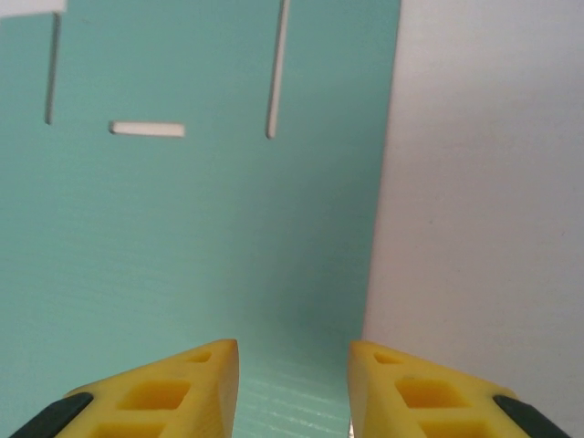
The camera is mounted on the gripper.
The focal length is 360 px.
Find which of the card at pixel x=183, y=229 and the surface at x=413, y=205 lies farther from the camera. the card at pixel x=183, y=229
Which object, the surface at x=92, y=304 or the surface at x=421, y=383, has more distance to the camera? the surface at x=92, y=304
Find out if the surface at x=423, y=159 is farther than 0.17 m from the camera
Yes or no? no
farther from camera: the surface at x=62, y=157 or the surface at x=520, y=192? the surface at x=62, y=157
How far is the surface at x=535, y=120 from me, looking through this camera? 0.095 m
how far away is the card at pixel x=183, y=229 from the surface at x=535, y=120 0.115 m
